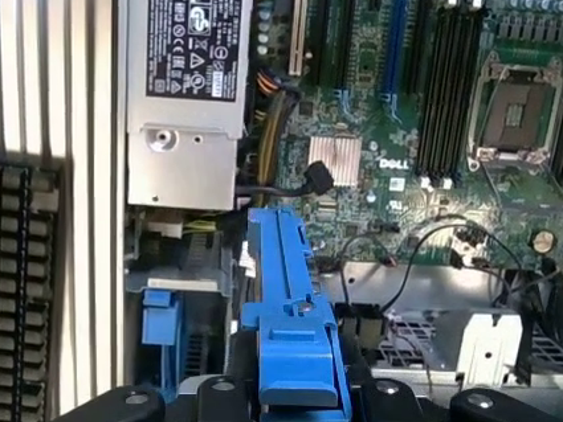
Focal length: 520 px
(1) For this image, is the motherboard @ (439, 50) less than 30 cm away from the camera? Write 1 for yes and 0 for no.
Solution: 0
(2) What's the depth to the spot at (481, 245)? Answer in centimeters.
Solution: 49.2 cm
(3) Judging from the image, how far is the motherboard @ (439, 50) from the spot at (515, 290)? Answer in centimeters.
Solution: 24.8 cm
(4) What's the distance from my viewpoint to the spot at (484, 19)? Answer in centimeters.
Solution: 44.1 cm
